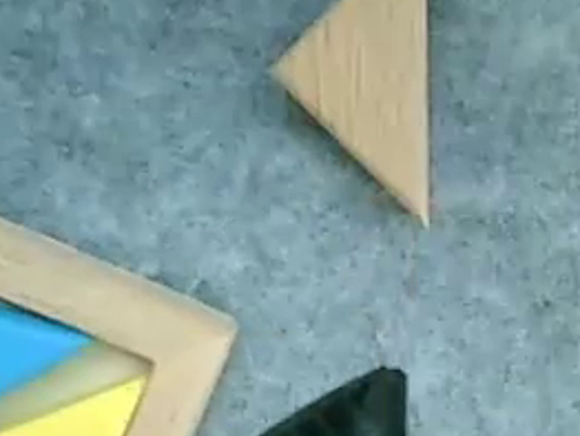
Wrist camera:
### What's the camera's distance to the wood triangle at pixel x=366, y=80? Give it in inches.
~6 in

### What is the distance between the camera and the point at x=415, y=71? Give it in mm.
~156 mm

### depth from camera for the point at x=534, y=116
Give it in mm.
~162 mm

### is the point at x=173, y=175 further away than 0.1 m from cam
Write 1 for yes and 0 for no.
1

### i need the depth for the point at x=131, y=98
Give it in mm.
~171 mm

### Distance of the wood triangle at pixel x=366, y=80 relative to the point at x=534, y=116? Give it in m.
~0.03 m

